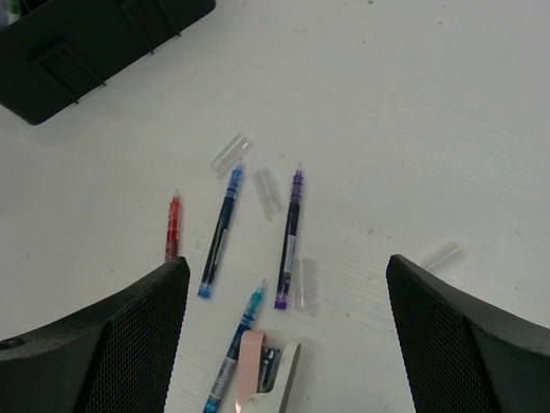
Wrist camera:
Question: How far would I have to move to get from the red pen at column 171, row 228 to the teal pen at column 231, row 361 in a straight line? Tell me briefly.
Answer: 0.121 m

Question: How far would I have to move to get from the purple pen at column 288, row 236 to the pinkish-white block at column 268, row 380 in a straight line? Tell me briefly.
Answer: 0.109 m

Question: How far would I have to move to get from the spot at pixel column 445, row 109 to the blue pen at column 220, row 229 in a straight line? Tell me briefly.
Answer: 0.218 m

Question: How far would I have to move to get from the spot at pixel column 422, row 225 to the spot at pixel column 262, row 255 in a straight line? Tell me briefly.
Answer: 0.130 m

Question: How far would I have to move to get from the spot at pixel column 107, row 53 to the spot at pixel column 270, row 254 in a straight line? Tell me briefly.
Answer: 0.253 m

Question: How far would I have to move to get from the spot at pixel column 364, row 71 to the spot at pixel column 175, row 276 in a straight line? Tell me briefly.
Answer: 0.308 m

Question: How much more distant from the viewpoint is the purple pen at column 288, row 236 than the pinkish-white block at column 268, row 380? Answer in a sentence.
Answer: The purple pen at column 288, row 236 sits 0.047 m further back.

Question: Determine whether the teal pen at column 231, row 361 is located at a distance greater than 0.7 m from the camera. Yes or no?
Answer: No.

